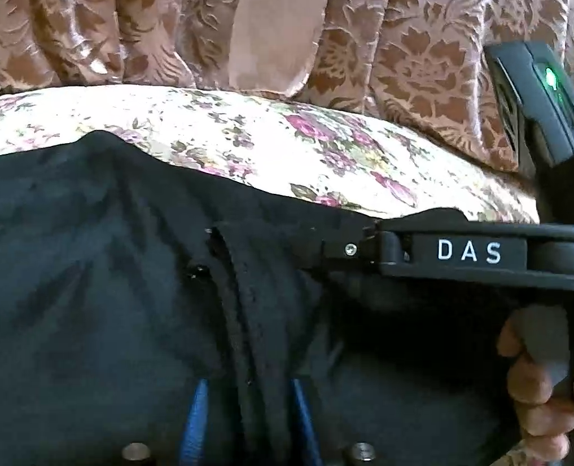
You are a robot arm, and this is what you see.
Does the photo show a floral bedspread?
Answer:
yes
